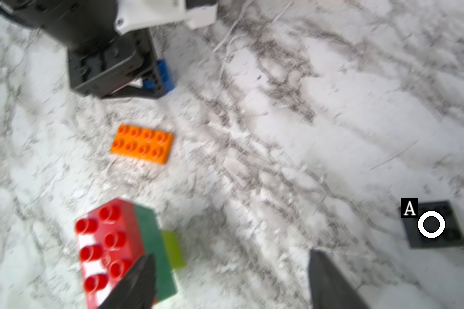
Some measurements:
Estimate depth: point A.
About 20.5 cm.
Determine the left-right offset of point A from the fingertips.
Right: 16.0 cm.
